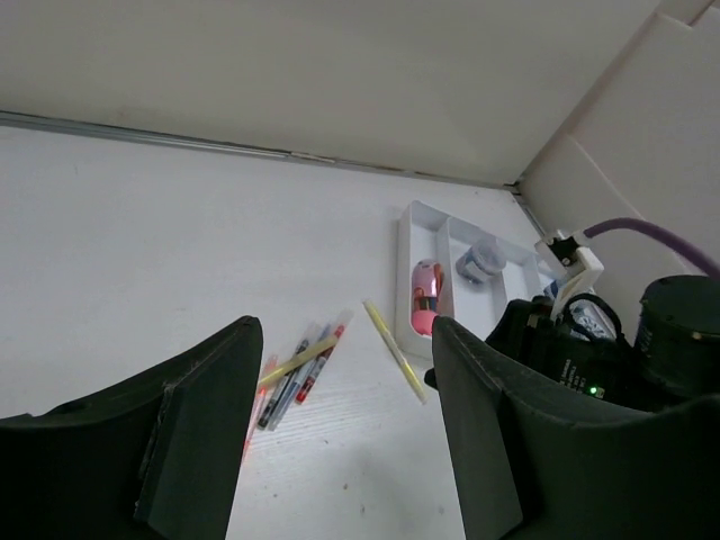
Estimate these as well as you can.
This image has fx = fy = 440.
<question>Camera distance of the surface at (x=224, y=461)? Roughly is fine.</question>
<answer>112 mm</answer>
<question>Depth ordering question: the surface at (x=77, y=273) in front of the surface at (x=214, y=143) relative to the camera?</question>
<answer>yes</answer>
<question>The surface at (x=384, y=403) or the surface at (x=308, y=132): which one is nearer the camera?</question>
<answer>the surface at (x=384, y=403)</answer>
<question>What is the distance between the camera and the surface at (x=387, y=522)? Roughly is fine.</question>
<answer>424 mm</answer>
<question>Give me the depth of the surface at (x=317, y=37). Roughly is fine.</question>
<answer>599 mm</answer>
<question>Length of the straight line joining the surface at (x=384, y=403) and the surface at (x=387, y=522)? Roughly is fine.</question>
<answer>124 mm</answer>
